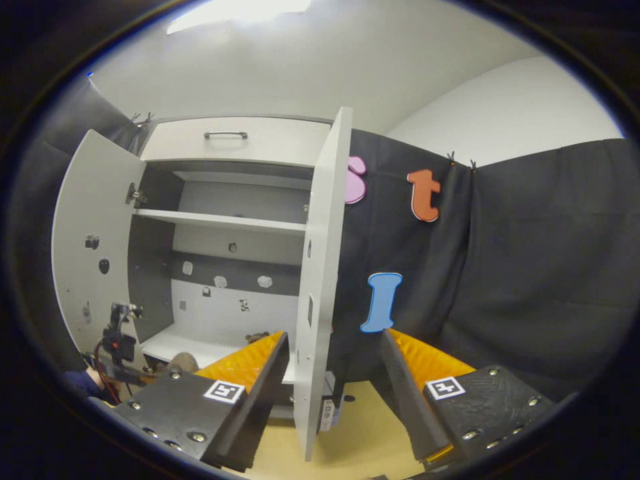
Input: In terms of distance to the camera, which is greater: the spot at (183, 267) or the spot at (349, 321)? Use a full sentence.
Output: Between the spot at (183, 267) and the spot at (349, 321), the more distant from the lens is the spot at (349, 321).
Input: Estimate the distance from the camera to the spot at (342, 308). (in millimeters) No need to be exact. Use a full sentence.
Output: The distance from the camera to the spot at (342, 308) comes out to 766 mm.
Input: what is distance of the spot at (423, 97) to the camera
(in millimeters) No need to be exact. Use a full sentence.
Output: In this image, the depth of the spot at (423, 97) is roughly 1756 mm.
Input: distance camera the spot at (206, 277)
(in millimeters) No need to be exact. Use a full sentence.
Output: The camera is separated from the spot at (206, 277) by 672 mm.
